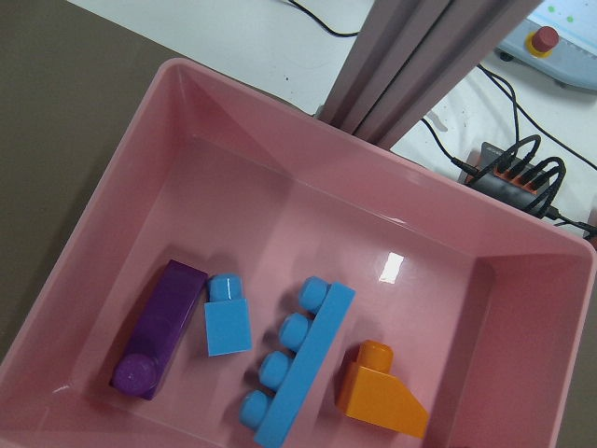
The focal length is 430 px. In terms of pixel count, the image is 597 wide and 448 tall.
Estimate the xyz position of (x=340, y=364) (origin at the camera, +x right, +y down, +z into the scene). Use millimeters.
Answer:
(34, 113, 357)

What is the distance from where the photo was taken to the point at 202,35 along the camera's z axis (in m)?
0.512

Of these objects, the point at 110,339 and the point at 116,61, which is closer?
the point at 110,339

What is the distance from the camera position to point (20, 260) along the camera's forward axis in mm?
333

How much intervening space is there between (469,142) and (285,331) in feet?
1.164

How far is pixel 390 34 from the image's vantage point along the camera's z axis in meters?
0.226

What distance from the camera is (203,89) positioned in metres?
0.294

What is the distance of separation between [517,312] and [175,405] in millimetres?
279

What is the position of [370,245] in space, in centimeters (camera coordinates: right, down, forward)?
(6.3, 1.7, 37.9)

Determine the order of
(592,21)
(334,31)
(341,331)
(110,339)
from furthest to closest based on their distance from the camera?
(592,21), (334,31), (341,331), (110,339)

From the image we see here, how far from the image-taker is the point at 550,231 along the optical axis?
30.1 centimetres

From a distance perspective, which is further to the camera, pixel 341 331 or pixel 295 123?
pixel 341 331

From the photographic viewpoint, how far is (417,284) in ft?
1.245

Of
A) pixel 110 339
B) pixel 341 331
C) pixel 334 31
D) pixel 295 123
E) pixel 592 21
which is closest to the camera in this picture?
pixel 295 123

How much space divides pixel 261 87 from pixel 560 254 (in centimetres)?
35.4

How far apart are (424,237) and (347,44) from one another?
0.285 m

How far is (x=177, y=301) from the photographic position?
31.1 centimetres

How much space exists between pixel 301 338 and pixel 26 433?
0.593ft

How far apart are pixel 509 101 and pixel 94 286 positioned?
0.532 meters

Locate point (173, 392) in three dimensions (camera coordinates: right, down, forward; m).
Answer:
(-0.096, 0.127, 0.332)

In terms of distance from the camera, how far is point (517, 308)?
13.83 inches

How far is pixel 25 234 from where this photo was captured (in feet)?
1.107
